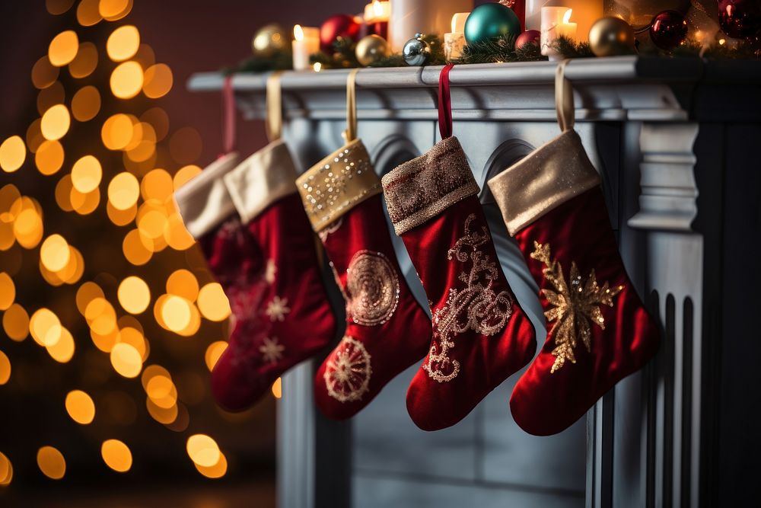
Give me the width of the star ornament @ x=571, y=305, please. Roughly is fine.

Something like 0.1 meters.

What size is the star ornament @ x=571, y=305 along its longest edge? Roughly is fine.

Somewhere around 0.2 meters.

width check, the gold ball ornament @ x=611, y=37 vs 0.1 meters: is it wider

No

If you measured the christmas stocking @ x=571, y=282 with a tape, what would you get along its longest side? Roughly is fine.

About 0.5 meters, I think.

